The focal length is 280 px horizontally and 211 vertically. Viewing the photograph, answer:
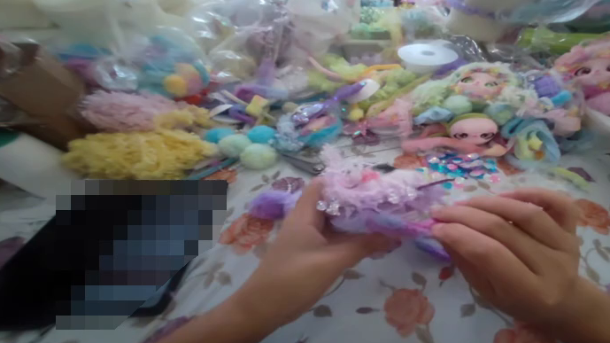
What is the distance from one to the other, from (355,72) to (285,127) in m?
0.160

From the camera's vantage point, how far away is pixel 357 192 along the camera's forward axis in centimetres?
17.0

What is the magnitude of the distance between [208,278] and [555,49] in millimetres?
577

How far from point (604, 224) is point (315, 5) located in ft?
1.858

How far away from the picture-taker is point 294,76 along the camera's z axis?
457 millimetres

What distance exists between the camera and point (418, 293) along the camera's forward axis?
0.216m

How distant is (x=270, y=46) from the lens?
491mm

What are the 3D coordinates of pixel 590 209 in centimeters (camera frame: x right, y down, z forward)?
(30.3, 5.8, 22.7)

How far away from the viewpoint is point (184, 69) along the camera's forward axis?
394 millimetres

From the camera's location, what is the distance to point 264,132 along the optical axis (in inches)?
14.59

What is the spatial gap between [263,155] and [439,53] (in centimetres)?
32.7

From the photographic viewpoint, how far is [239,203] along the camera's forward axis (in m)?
0.331

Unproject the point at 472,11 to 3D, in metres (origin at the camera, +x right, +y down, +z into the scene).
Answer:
(0.269, -0.357, 0.391)

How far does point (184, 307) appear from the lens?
0.262 meters

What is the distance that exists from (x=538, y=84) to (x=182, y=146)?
1.436 feet

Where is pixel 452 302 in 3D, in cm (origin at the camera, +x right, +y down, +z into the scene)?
(11.6, 14.1, 20.4)

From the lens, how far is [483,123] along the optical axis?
0.290 meters
